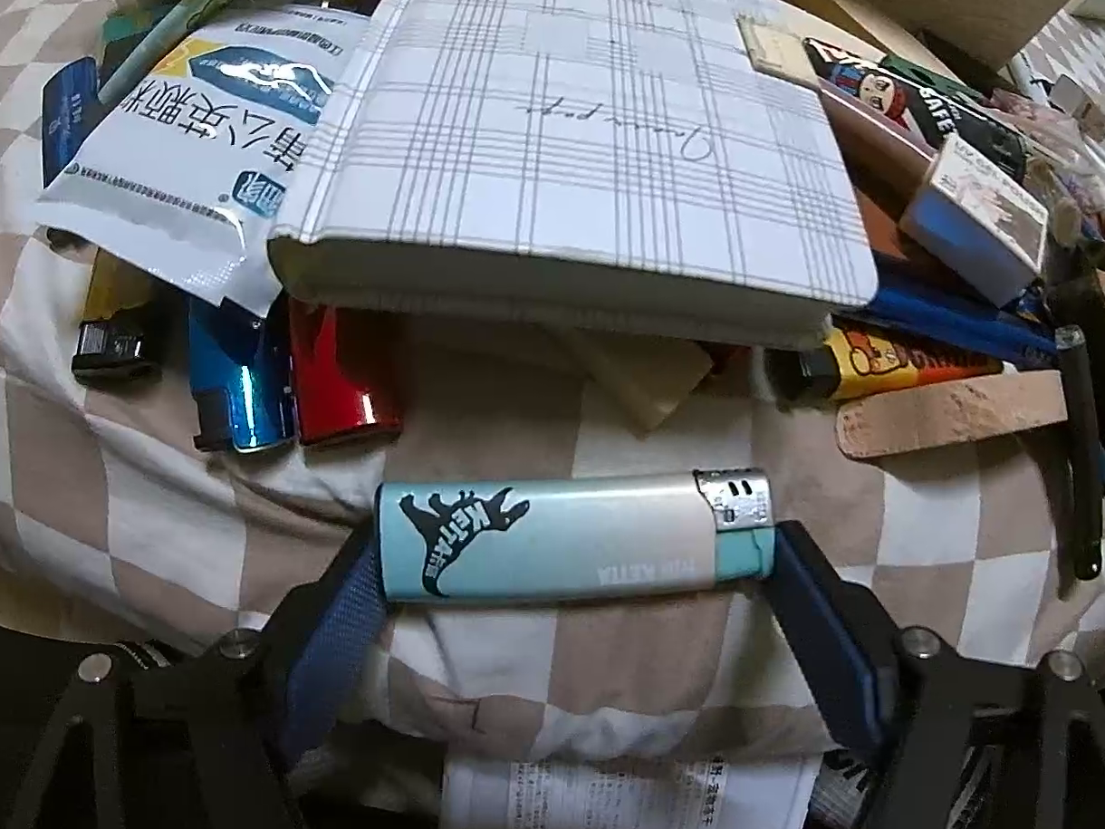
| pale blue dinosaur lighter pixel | x=570, y=539 |
